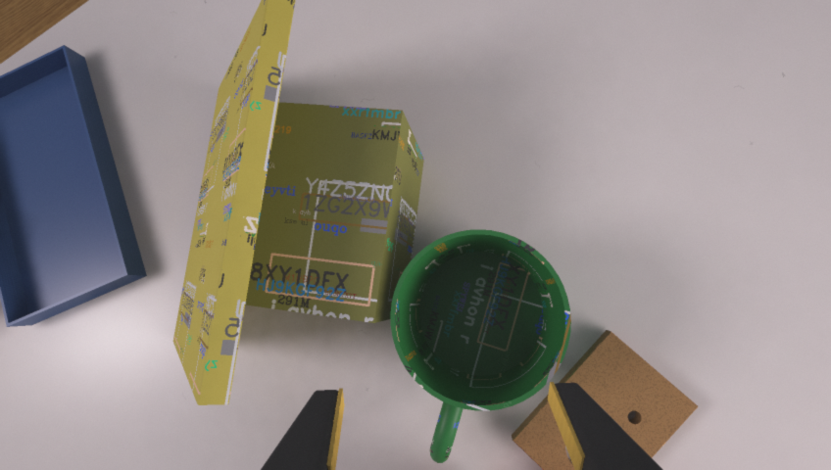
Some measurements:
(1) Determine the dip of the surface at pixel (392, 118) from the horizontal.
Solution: 0 deg.
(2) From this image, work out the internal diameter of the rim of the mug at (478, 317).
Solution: 0.077 m.
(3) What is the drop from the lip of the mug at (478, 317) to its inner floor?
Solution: 0.071 m.
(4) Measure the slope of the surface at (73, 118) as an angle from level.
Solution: 0 deg.
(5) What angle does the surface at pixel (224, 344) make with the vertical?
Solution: 51 deg.
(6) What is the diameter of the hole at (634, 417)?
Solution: 0.007 m.
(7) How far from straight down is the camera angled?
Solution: 11 deg.
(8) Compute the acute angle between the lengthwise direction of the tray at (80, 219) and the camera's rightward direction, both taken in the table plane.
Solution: 68 deg.
